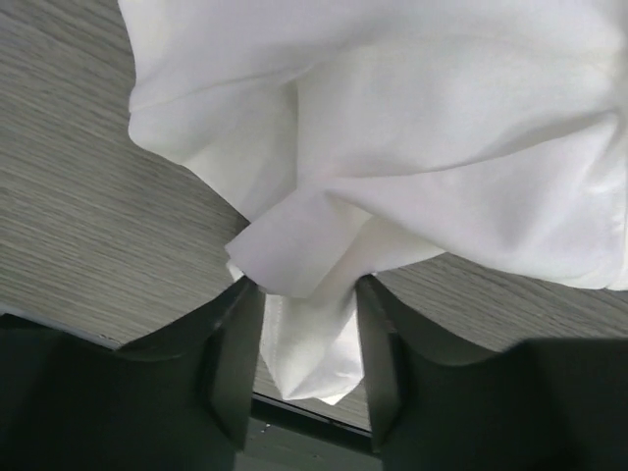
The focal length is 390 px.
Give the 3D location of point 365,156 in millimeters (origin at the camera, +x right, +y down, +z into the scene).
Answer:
(17, -27, 132)

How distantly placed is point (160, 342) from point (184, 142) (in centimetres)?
7.6

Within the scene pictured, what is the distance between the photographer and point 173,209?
15.4cm

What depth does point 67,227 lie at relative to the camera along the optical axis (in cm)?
15.9

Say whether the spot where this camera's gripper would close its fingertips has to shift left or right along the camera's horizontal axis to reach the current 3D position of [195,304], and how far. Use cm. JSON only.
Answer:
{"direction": "left", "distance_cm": 5.3}

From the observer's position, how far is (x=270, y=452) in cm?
23.6

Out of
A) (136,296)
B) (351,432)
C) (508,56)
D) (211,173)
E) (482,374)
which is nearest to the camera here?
(482,374)

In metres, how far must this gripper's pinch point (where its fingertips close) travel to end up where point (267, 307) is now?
0.020

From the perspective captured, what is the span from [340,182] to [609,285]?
0.404ft

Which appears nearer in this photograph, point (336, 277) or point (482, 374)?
point (482, 374)

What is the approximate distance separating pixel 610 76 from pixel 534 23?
0.034 m

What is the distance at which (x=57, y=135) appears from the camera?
139 millimetres

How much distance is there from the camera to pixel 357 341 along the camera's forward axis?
0.539 ft

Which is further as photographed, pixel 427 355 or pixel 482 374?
pixel 427 355

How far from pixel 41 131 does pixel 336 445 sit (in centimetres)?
22.1

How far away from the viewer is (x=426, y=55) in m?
0.120

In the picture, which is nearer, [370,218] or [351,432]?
[370,218]

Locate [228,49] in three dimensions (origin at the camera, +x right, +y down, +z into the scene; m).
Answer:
(-0.026, -0.056, 0.115)

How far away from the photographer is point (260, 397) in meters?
0.215

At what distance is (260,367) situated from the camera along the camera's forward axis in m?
0.200

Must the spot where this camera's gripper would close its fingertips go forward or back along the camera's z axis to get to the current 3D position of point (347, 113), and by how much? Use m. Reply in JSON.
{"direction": "back", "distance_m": 0.022}

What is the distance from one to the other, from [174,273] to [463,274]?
127mm

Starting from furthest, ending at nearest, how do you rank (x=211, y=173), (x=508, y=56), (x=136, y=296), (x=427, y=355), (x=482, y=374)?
(x=136, y=296)
(x=211, y=173)
(x=508, y=56)
(x=427, y=355)
(x=482, y=374)

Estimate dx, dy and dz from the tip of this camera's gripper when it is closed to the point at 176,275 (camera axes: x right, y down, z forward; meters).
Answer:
(-0.059, 0.000, 0.021)

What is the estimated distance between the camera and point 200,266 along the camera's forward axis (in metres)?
0.168

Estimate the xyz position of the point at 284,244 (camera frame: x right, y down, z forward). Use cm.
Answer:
(-1.0, 0.3, 12.8)

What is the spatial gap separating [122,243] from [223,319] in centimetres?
9.4
